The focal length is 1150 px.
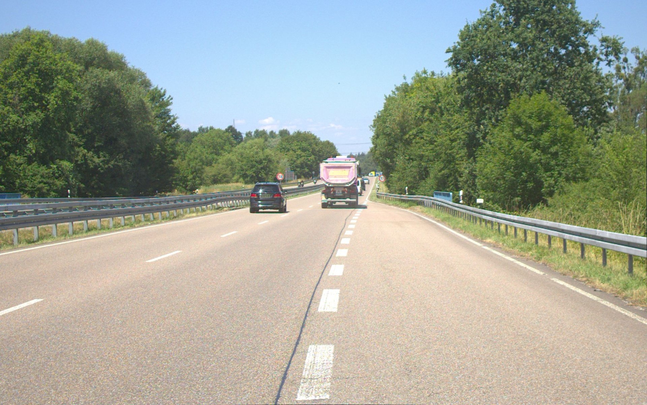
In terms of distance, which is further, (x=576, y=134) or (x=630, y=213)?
(x=576, y=134)

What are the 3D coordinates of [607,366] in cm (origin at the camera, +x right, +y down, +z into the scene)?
(249, 144, 1003)

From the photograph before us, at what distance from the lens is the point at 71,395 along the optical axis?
8385mm

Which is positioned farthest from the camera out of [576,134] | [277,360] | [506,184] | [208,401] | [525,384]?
[506,184]

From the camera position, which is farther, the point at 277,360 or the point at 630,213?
the point at 630,213

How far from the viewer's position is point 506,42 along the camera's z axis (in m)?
56.5

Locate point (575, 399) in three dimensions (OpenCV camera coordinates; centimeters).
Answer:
(185, 146, 842)

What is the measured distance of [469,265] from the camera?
74.5 ft

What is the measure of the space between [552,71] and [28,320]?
45.8 m

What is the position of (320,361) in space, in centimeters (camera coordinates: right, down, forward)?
(-1, 141, 1006)

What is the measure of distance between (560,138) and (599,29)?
1198cm

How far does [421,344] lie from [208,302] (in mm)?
4548

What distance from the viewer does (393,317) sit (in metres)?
13.6

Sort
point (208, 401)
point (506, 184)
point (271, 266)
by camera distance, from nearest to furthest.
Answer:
point (208, 401) → point (271, 266) → point (506, 184)

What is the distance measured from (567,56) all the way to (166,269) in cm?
4088

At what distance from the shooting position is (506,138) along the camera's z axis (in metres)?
50.6

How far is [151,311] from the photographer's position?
1397cm

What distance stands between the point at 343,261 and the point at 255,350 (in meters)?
13.1

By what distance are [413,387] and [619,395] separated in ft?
5.08

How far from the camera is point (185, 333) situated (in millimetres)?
11978

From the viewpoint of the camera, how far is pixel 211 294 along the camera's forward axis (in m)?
16.3

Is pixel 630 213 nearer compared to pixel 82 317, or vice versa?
pixel 82 317

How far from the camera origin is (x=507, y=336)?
12001 millimetres
